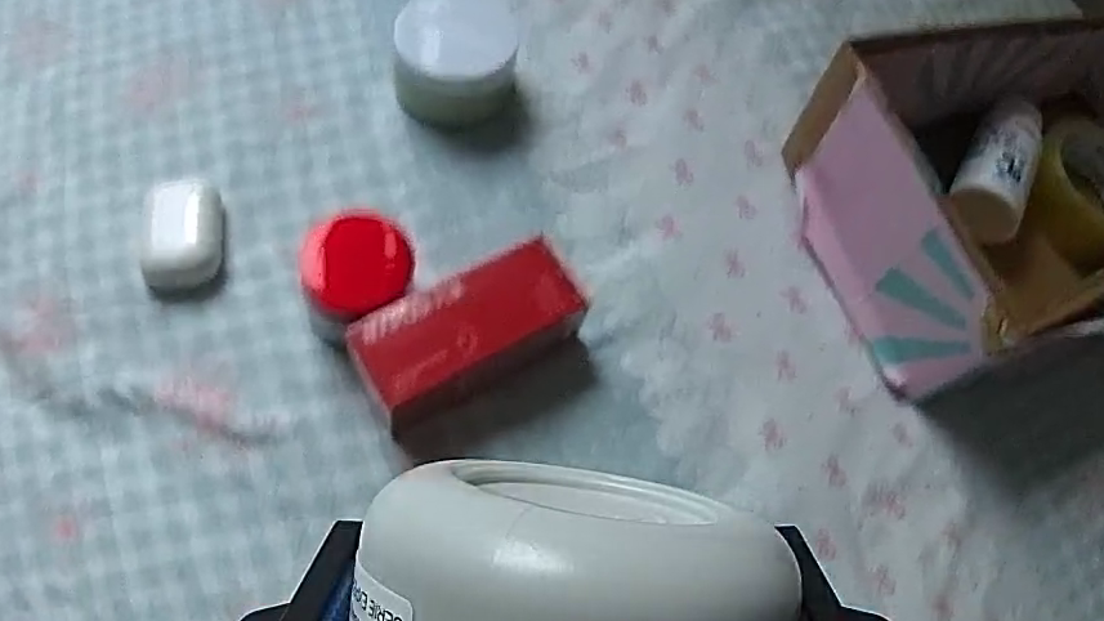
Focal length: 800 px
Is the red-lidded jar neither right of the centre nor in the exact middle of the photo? yes
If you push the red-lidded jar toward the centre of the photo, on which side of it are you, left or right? left
